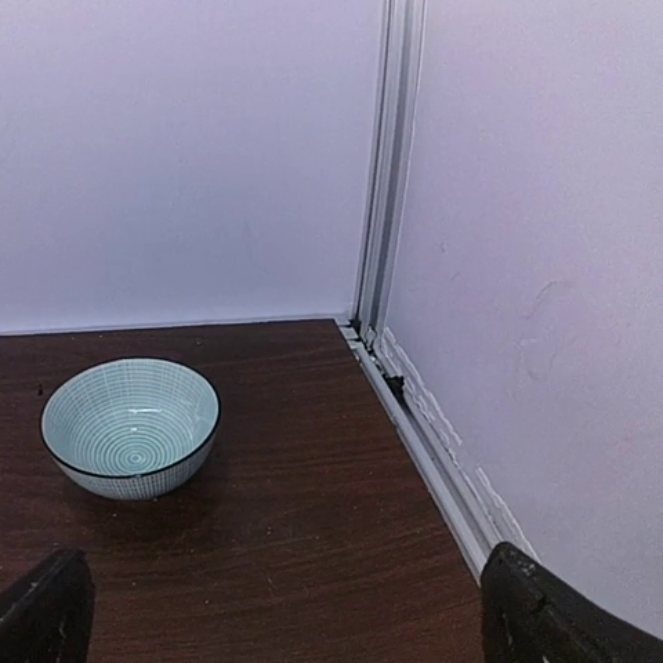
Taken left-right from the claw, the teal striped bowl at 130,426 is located 10.2 centimeters left.
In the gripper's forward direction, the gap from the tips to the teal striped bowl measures 18.9 centimeters.
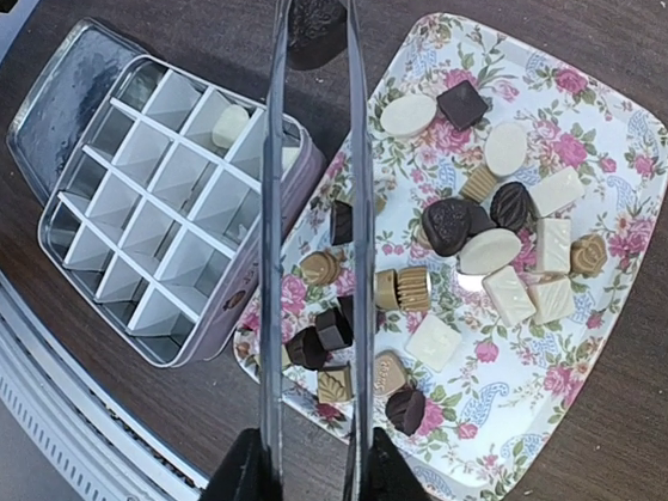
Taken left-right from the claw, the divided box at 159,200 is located 10.3 centimeters left.
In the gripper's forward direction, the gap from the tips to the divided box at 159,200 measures 18.7 centimeters.
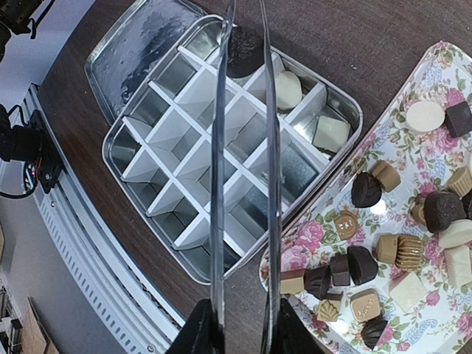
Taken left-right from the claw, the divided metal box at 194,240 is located 4.2 centimeters left.
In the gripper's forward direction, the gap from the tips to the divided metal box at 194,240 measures 10.9 centimeters.
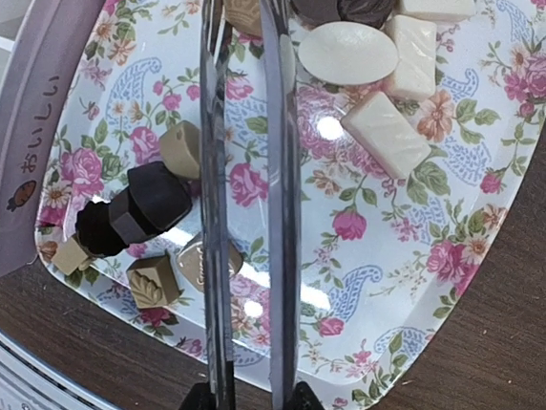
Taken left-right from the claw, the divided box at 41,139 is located 10.7 centimeters left.
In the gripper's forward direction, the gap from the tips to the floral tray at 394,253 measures 6.2 centimeters.
